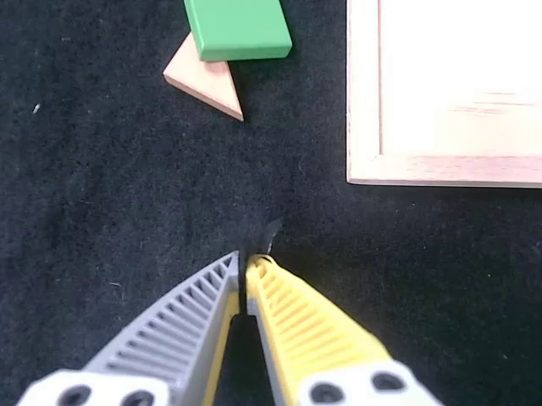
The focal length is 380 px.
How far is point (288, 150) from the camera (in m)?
0.142
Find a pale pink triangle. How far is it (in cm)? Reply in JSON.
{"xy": [207, 85], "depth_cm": 13.9}
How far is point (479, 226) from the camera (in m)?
0.137
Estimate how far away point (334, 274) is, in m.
0.137
